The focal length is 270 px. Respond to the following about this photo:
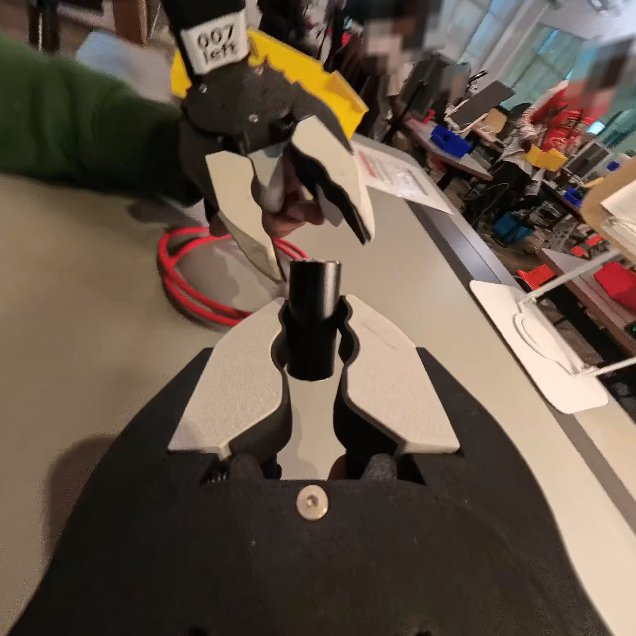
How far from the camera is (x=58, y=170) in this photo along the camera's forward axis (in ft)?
0.78

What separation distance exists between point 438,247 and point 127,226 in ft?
1.53

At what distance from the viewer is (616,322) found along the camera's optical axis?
118.2cm

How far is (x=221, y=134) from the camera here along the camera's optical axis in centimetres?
17.0

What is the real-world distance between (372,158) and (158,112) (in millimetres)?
532

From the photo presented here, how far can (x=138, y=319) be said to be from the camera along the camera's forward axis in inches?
7.94

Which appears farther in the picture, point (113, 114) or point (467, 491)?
point (113, 114)

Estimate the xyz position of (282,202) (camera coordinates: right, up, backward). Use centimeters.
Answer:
(-3.0, 9.6, -22.2)

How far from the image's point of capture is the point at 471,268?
1.624 ft

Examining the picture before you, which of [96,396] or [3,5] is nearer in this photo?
[96,396]

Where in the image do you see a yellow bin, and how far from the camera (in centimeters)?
[309,69], 54.4 centimeters

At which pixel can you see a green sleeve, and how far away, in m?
[69,113], 0.219 m

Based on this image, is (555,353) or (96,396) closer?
(96,396)

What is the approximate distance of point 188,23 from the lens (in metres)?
0.15

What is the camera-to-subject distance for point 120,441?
64 millimetres

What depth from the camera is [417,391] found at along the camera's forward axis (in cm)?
7.7

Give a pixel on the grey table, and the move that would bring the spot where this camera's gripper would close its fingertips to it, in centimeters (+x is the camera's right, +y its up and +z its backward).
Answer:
(86, 309), offset (-16.5, -0.3, -4.7)

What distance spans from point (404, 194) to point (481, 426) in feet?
2.00

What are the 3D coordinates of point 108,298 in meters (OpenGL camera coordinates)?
(-0.159, 0.015, -0.202)

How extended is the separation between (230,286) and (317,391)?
127mm

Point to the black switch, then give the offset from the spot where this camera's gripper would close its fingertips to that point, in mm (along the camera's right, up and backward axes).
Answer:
[311, 323], offset (-2, -11, 35)
